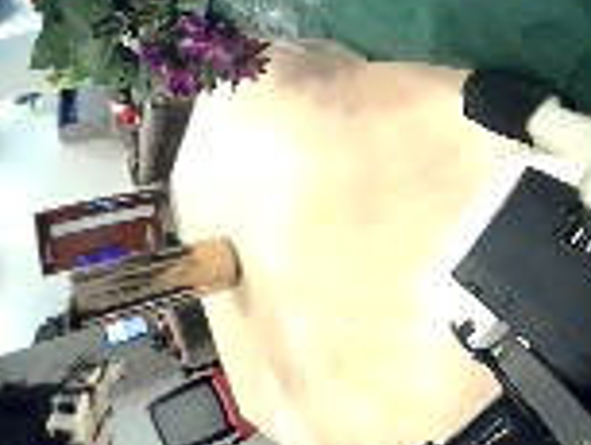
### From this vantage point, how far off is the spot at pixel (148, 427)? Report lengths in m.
1.85 meters

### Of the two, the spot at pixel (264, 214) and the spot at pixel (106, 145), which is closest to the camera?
The spot at pixel (264, 214)

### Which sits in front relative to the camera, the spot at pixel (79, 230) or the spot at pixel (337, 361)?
The spot at pixel (337, 361)

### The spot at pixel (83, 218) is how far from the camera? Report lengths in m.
3.44 meters

